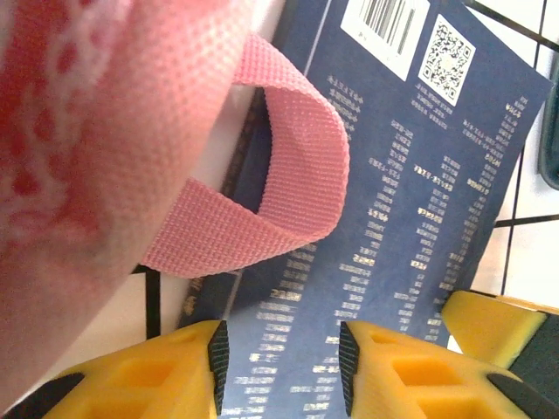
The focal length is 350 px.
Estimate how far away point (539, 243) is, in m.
0.221
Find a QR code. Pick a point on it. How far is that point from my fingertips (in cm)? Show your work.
Where the fingertips would meet: at (283, 337), depth ≈ 9.4 cm
QR code: at (450, 57), depth ≈ 13.0 cm
Ahead = object depth − fingertip depth = 13.0 − 9.4 = 3.6 cm
Right of the fingertips ≈ 6.4 cm
Down from the fingertips ≈ -9.3 cm
Straight-line distance = √(ahead² + right² + down²) = √(3.6² + 6.4² + (-9.3)²) = 11.8 cm
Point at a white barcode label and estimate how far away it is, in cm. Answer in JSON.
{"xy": [384, 21], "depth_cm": 11.2}
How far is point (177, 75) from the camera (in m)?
0.059
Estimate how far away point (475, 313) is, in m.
0.139
